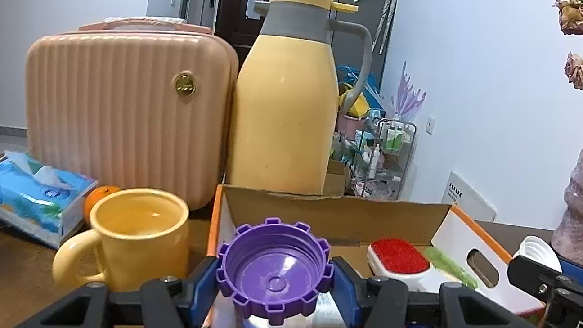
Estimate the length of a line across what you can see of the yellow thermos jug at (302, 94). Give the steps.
Real span ≈ 15.4 cm
Edges: (237, 79), (351, 106)
Span in pixels = √((351 - 237)² + (106 - 79)²) = 117 px
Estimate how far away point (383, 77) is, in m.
2.749
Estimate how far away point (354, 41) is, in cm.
273.5
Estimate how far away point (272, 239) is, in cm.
16.3
